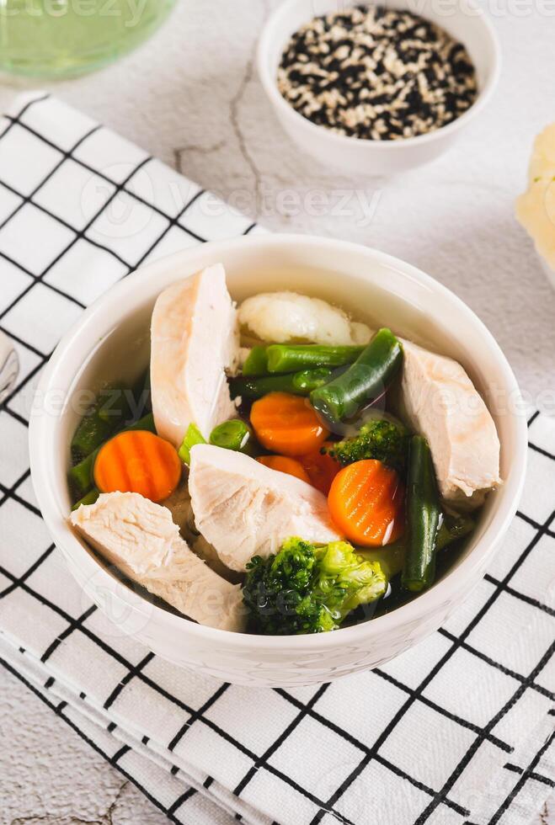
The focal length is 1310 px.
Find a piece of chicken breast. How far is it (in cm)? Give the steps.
Pixel: (192, 354)
Opposite edges: (178, 445), (202, 270)
Span in the image = √((202 - 178)² + (445 - 270)²) = 177 px
True span ≈ 5.2 cm
Distance = focal length × true span / span in the image = 1310 × 5.2 / 177 = 38.5 cm
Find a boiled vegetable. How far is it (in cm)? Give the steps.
Pixel: (420, 518)
Opposite edges: (418, 590), (422, 437)
Span in the image = √((422 - 418)² + (590 - 437)²) = 153 px
True span ≈ 4.4 cm
Distance = focal length × true span / span in the image = 1310 × 4.4 / 153 = 37.7 cm
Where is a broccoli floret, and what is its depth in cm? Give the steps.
Pixel: (308, 588)
Opposite edges: (244, 601), (382, 572)
Span in the image = √((382 - 244)² + (601 - 572)²) = 141 px
True span ≈ 3.8 cm
Distance = focal length × true span / span in the image = 1310 × 3.8 / 141 = 35.3 cm
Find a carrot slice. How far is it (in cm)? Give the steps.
Pixel: (367, 503)
Opposite edges: (355, 461), (379, 545)
Span in the image = √((379 - 355)² + (545 - 461)²) = 87 px
True span ≈ 2.5 cm
Distance = focal length × true span / span in the image = 1310 × 2.5 / 87 = 37.6 cm
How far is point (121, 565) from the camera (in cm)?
36.6
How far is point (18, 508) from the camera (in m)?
0.428
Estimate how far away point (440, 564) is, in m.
0.376
